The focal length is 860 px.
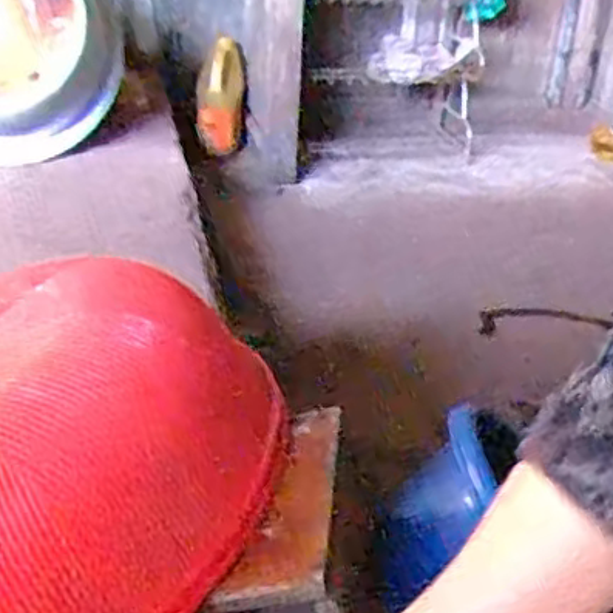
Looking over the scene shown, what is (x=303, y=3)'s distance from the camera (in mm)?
1660

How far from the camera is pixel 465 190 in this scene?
2014 millimetres

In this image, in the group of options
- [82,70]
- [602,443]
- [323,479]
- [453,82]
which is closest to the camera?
[602,443]

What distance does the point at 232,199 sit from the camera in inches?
66.23

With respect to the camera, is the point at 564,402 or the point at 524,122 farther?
the point at 524,122

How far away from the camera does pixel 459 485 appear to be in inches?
26.69

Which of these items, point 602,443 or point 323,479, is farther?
point 323,479

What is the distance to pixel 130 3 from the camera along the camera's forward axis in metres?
1.73

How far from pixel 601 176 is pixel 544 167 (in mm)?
195

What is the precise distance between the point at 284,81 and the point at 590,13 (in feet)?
2.60

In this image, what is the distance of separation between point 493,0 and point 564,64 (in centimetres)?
28.3

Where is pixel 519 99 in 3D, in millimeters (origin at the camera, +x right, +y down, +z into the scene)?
(510, -496, 2056)

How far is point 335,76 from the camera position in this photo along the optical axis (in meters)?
1.75

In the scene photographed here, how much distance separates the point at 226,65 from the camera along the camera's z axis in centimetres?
176.2

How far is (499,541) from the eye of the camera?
1.270ft

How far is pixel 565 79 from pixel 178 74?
0.99 metres

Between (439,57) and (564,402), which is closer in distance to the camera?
(564,402)

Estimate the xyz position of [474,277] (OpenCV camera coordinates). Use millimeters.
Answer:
(391, -69, 2000)

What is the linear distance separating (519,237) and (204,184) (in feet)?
2.59

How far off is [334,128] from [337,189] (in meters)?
0.13

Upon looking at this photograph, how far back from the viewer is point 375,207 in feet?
6.27

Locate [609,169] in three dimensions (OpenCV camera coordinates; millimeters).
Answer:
(705, -320, 2000)

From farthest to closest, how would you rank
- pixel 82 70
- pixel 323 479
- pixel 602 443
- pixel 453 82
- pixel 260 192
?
1. pixel 453 82
2. pixel 260 192
3. pixel 82 70
4. pixel 323 479
5. pixel 602 443
